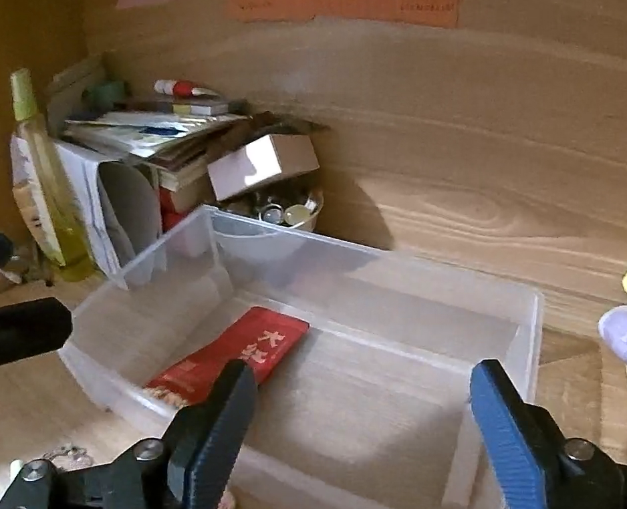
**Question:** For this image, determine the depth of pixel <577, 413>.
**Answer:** 22.5 centimetres

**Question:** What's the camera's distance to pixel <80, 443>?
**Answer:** 23.3 centimetres

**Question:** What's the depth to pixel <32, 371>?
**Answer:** 28.4 centimetres

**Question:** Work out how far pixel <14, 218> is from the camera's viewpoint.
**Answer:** 42.7 centimetres

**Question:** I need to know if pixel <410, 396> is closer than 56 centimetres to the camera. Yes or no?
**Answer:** yes

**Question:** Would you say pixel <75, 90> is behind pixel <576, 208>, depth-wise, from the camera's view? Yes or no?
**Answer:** yes

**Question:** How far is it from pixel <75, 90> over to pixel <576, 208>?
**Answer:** 52.7 centimetres

